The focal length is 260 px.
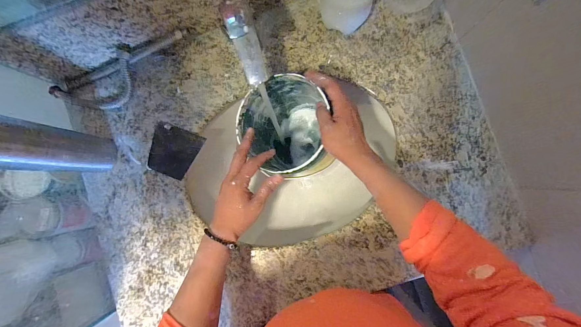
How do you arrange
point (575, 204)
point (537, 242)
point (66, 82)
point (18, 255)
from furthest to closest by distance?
point (18, 255)
point (66, 82)
point (537, 242)
point (575, 204)

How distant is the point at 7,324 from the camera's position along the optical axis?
3.492 ft

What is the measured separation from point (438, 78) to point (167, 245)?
61.6 cm

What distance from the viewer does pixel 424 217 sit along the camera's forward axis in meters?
0.34

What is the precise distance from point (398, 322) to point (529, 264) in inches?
13.57

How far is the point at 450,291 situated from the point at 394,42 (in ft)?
1.43

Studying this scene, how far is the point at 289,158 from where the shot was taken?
2.061 feet

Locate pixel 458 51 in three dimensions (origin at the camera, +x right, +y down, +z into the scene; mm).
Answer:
(319, -213, 490)

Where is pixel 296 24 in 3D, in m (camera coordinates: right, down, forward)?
(0.012, -0.280, 0.520)

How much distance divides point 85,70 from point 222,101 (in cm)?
28.1

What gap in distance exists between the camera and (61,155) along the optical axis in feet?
1.37

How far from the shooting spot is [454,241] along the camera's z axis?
319 millimetres

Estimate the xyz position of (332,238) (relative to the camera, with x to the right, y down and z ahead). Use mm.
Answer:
(79, 144, 493)

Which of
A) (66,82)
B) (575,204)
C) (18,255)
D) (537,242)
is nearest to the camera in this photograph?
(575,204)

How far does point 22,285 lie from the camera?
110.5 cm

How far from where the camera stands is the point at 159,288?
0.50 metres

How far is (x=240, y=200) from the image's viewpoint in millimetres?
409

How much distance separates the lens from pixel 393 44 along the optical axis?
0.50 m

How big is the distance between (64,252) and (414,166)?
1.53 metres

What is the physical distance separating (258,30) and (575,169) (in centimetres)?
57.1

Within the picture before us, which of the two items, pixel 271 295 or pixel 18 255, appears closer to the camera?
pixel 271 295

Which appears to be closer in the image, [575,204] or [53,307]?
[575,204]

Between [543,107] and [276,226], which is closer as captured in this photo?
[543,107]
